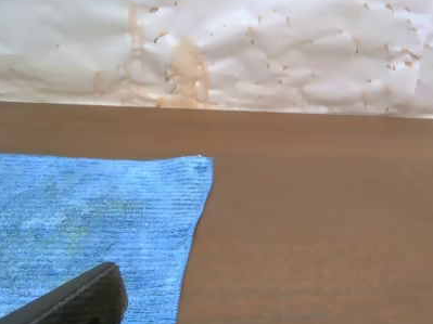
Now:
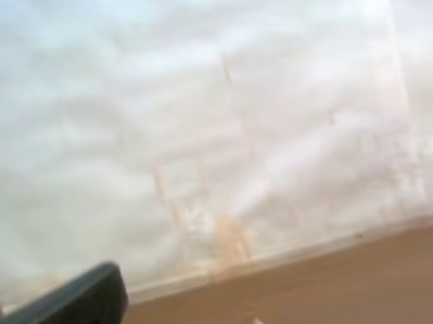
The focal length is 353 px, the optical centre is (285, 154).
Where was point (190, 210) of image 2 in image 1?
[151, 16]
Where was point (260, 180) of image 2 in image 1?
[244, 11]
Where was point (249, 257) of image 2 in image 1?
[205, 104]
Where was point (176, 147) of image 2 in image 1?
out of view
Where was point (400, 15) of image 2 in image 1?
out of view
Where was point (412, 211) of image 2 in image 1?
[395, 105]
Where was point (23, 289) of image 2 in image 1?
out of view
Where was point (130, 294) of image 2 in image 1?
[59, 101]
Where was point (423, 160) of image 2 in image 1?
[427, 52]
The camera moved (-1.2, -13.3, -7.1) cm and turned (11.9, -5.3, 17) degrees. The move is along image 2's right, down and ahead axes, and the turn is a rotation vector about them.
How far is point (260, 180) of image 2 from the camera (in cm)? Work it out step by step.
In image 1: (244, 11)
Lens distortion: small
With the camera's turn undone = (244, 11) rotated by (-11.9, 5.3, -17) degrees = (251, 103)
Disparity in y = 103 - 180 = -77 px
Pixels from centre = 103 - 154 = -51 px
Depth = (focal length * move down - pixels from centre * move ahead) / disparity = (353 * (-13.3) - (-51) * (-7.1)) / (-77) = (-4694.9 - 362.1) / (-77) = -5057 / (-77) = 65.7 cm
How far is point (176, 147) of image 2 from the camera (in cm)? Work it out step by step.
In image 1: out of view, so can't triangulate
Estimated depth: about 62.5 cm
